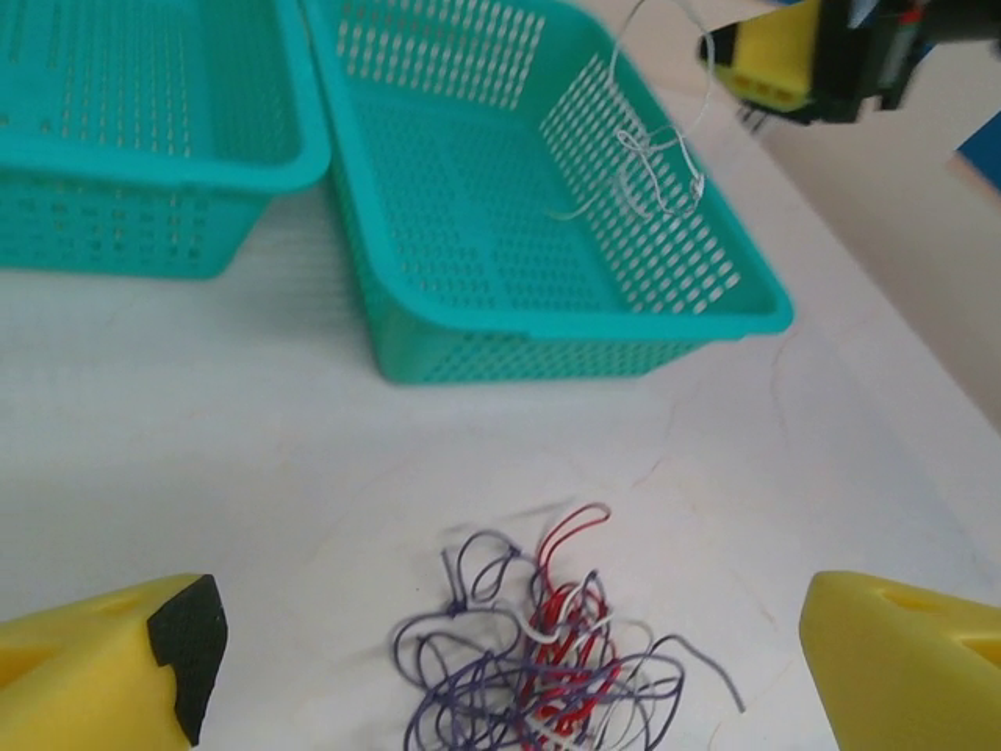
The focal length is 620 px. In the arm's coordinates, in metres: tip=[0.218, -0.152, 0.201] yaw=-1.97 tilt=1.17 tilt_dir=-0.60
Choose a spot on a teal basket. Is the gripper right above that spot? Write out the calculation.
Teal basket: pixel (158, 118)
Spot straight below the gripper: below the image
Gap right in the image ~ -0.156 m
Gap up in the image ~ 0.335 m
Image right, in the arm's axes = (cos(yaw), sin(yaw)) = (cos(-1.97), sin(-1.97)) = (-0.389, -0.921)
Image up, in the arm's axes = (-sin(yaw), cos(yaw)) = (0.921, -0.389)
Move = gap right * image right + gap up * image up = -0.156 * (-0.389, -0.921) + 0.335 * (0.921, -0.389) = (0.369, 0.013) m
Target = tip + move = (0.218, -0.152) + (0.369, 0.013) = (0.587, -0.139) m
Distance to move = sqrt(0.369**2 + 0.013**2) = 0.369 m
Lined up (within 0.02 m)? 0.369 >= 0.02, so no
